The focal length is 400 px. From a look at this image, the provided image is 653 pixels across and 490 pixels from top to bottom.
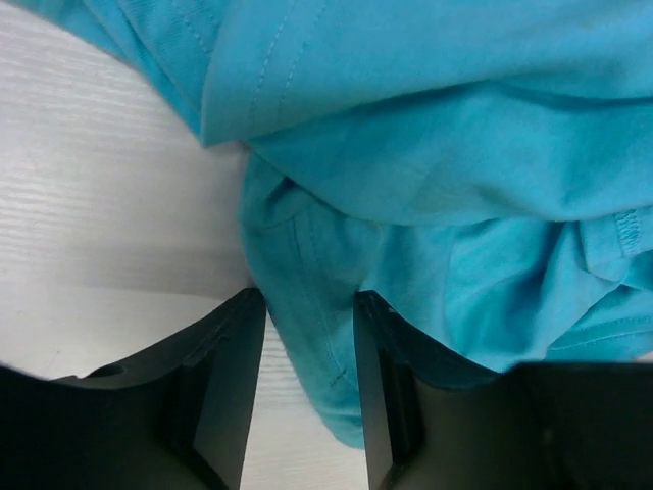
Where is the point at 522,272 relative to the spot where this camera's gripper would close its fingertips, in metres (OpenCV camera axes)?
(0.091, -0.008, 0.019)

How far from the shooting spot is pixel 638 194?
113 mm

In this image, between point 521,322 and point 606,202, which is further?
point 521,322

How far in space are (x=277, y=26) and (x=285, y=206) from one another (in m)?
0.050

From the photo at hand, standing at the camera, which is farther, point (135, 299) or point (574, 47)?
point (135, 299)

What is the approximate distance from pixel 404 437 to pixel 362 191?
0.068 metres

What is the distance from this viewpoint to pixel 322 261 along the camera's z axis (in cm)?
13.1

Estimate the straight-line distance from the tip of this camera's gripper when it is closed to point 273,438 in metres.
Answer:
0.082

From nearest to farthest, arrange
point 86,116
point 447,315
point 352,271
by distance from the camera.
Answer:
point 86,116 → point 352,271 → point 447,315

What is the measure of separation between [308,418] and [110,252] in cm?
11.7

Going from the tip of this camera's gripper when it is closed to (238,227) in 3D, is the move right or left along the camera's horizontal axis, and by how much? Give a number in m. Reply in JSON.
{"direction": "left", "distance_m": 0.023}

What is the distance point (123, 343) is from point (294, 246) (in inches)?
2.86

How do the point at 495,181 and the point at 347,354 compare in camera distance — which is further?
the point at 347,354

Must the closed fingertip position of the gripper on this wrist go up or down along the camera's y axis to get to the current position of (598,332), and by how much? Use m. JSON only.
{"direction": "down", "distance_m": 0.023}

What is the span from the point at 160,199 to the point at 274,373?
0.287 ft

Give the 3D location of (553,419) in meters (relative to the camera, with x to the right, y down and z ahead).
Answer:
(0.018, 0.013, 0.031)

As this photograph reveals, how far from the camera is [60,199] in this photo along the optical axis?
116 mm

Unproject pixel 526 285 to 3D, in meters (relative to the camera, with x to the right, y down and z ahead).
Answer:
(0.088, 0.015, 0.171)

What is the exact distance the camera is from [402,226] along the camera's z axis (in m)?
0.134

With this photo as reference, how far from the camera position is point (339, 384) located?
0.502 feet

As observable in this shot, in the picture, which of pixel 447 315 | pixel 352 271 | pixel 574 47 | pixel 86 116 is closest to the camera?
pixel 574 47

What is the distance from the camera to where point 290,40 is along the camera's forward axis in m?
0.085

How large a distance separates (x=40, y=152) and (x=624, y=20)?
14.9cm

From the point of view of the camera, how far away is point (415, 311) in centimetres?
14.2

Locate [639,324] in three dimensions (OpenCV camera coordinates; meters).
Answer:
(0.156, 0.036, 0.194)

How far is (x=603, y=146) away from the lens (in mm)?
112

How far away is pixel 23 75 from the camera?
10.1 cm
